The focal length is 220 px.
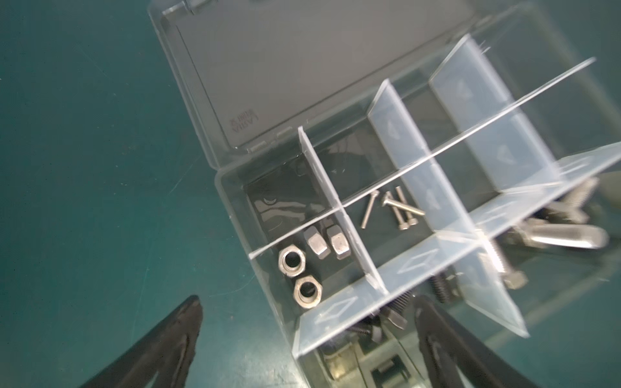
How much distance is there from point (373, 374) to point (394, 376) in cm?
1.9

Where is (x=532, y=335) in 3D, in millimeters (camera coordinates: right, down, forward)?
(196, 120, 189)

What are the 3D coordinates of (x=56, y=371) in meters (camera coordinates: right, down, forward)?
(-0.227, 0.156, 0.197)

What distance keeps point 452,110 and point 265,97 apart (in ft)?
0.60

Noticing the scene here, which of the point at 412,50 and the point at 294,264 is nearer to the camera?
the point at 294,264

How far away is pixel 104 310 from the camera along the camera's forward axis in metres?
0.20

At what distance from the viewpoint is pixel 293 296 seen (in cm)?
19.5

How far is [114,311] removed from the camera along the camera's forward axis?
20.2 centimetres

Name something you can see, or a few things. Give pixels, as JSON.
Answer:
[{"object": "organizer box", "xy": [232, 201]}]

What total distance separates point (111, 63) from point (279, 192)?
228 millimetres

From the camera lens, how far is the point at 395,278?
0.16 m

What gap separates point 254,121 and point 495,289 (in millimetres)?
230

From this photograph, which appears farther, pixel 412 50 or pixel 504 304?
pixel 412 50

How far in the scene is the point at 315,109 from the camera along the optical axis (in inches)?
8.48

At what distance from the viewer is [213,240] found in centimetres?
20.8

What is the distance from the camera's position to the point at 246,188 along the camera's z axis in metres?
0.21

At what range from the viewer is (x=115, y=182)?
0.22m

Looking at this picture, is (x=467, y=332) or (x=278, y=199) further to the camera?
(x=278, y=199)
